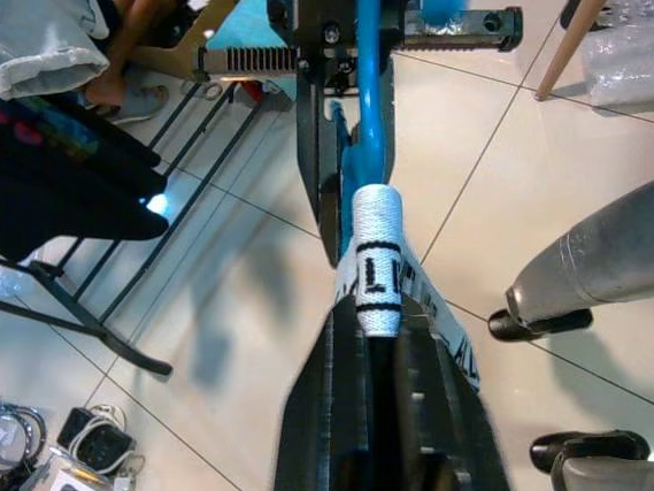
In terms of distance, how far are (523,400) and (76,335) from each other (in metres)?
1.043

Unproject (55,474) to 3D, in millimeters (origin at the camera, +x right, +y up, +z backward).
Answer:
(-607, -512, -1046)

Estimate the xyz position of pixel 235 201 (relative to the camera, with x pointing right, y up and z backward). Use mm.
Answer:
(-239, 113, -1214)

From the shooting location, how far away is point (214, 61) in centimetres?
17.9

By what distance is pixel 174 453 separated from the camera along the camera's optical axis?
1014 millimetres

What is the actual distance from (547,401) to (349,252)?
0.904m

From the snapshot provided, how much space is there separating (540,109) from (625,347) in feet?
1.867

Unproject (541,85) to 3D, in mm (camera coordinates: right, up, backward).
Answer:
(500, 373, -1070)

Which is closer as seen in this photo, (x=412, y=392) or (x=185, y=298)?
(x=412, y=392)

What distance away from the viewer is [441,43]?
15.8cm

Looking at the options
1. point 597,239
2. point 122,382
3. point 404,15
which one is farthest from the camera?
point 122,382

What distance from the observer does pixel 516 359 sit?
89.8 cm

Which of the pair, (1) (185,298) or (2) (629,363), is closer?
(2) (629,363)

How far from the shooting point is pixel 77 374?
3.713 ft

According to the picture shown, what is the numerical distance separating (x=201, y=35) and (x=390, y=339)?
145.2cm

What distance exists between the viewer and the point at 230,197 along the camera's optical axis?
1.223 meters

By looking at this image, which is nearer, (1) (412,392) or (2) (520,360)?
(1) (412,392)

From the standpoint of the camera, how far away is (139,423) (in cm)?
105.5

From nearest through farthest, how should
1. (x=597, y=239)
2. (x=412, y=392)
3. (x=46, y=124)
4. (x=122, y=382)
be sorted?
(x=412, y=392)
(x=597, y=239)
(x=46, y=124)
(x=122, y=382)

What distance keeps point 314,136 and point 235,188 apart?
1085 millimetres

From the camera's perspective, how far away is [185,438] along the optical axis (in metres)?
1.019

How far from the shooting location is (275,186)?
1.196m

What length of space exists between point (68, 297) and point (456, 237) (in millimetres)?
888
